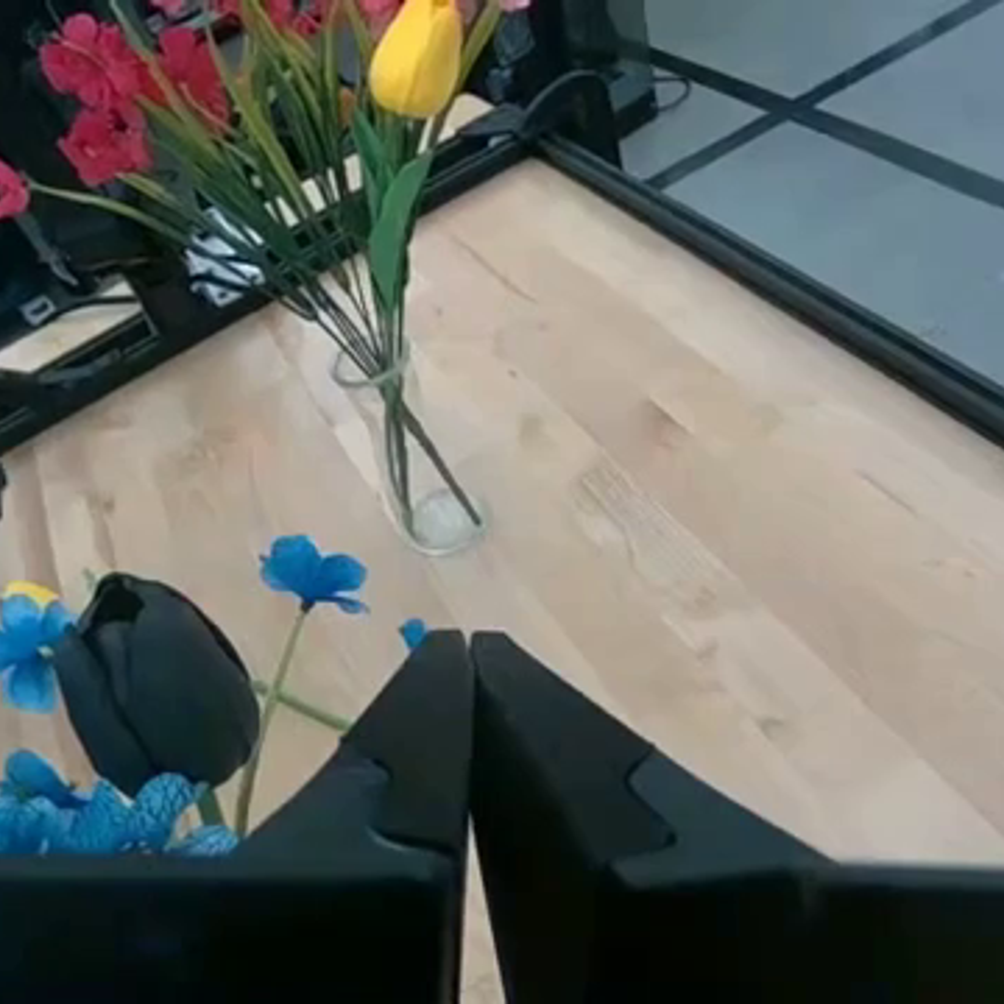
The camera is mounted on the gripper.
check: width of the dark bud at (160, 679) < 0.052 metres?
Yes
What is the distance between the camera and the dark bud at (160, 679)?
Maybe 6.2 inches.
